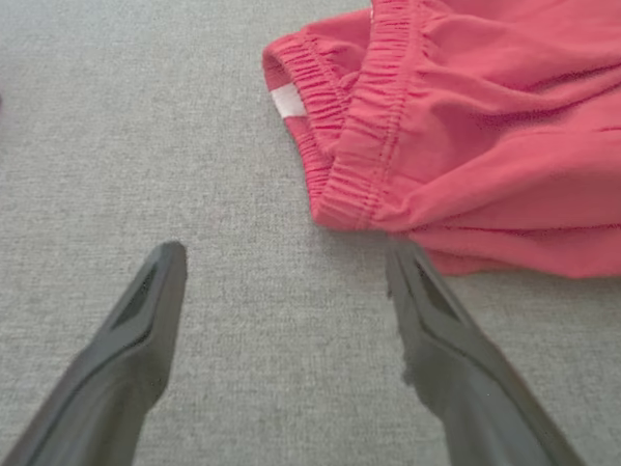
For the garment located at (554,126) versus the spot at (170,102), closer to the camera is the garment located at (554,126).
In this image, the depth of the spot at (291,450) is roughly 14 cm.
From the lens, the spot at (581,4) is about 20 cm away.
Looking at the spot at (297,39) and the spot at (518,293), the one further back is the spot at (297,39).
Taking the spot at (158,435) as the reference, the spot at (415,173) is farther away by 2 cm.
